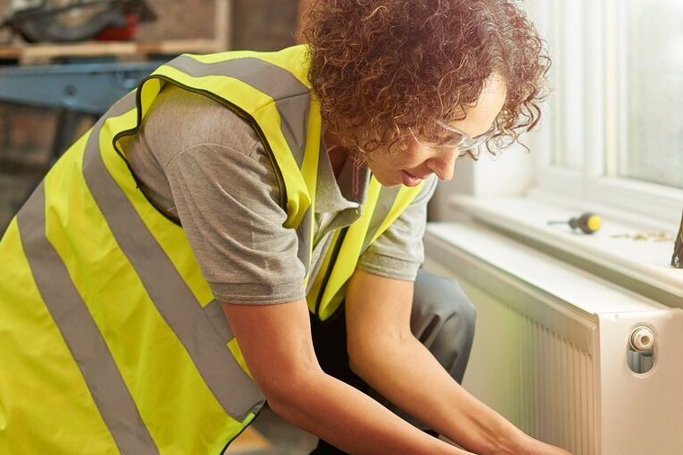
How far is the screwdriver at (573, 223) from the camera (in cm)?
212.1
